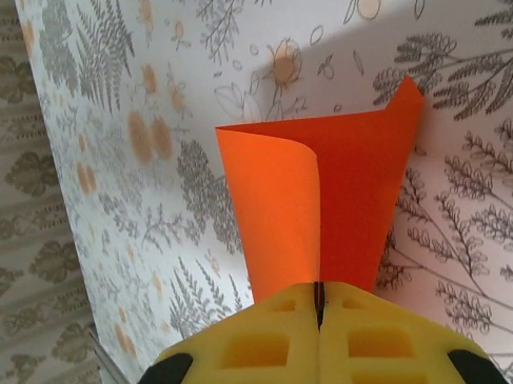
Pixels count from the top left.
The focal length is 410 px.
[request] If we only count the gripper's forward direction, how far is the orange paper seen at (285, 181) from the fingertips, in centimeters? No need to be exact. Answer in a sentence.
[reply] Along where the gripper points, the separation between its tips and the orange paper seen at (285, 181) is 4 cm.
